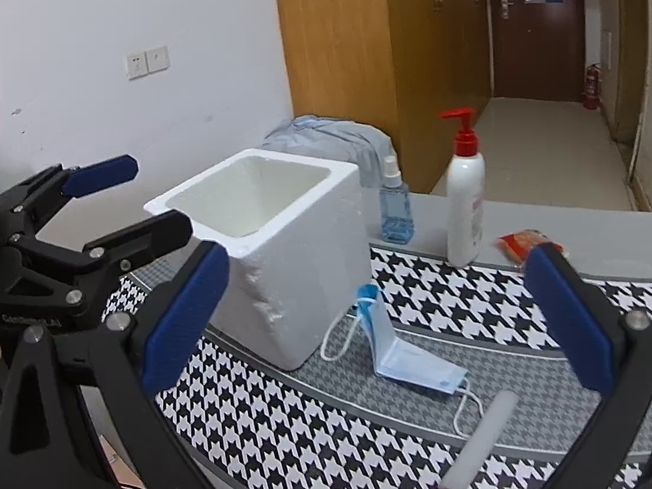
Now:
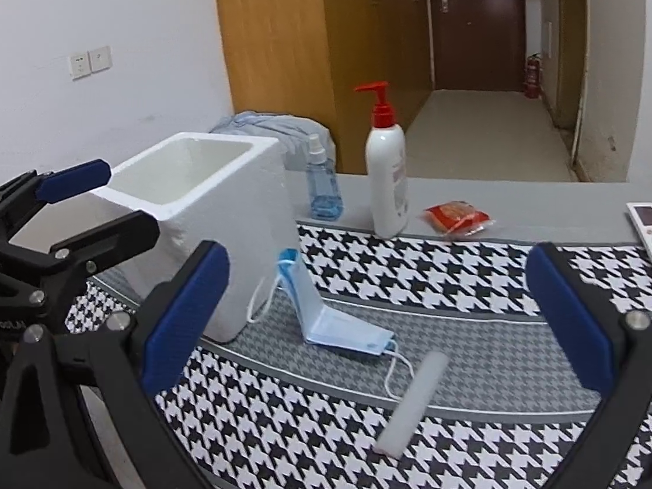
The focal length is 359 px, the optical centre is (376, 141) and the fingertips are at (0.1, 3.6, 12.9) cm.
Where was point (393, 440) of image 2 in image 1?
[458, 477]
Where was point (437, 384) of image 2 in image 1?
[505, 423]
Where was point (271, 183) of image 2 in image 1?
[349, 212]
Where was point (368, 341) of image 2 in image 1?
[441, 379]
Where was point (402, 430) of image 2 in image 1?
[467, 467]
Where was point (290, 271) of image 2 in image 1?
[370, 310]
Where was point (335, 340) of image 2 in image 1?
[406, 375]
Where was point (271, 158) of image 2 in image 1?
[350, 186]
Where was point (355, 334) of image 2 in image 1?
[427, 369]
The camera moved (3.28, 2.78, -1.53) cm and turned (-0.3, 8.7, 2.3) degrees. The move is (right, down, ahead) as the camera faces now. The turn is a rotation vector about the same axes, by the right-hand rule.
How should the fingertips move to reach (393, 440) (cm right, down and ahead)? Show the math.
In image 1: (458, 477)
Lens distortion: too large to triangulate
Depth by eye ≈ 19.7 cm
Right of the camera ≈ 1.3 cm
Down from the camera ≈ 22.3 cm
From the fingertips = (right, down, depth) - fingertips = (1.3, 22.3, 19.7) - (0.1, 3.6, 12.9) = (1.2, 18.7, 6.8) cm
Is that point where the fingertips would close? no
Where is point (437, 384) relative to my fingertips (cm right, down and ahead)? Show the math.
In image 1: (505, 423)
Lens distortion: too large to triangulate
Depth by eye ≈ 24.5 cm
Right of the camera ≈ 5.1 cm
Down from the camera ≈ 20.2 cm
From the fingertips = (right, down, depth) - fingertips = (5.1, 20.2, 24.5) - (0.1, 3.6, 12.9) = (5.0, 16.6, 11.6) cm
Is that point where the fingertips would close? no
